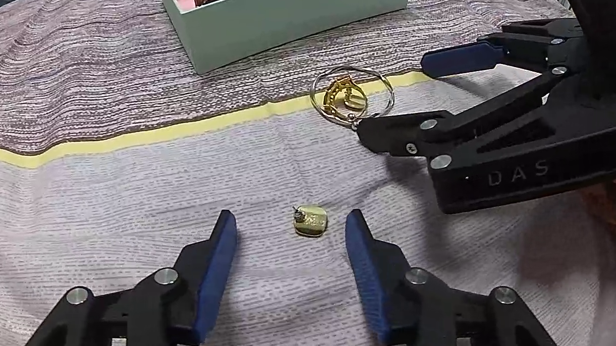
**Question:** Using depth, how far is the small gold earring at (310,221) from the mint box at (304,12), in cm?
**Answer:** 14.8 cm

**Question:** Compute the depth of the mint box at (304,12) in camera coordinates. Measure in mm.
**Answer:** 207 mm

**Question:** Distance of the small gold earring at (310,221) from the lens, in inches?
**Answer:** 5.0 in

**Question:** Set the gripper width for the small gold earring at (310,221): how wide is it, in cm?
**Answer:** 1.5 cm

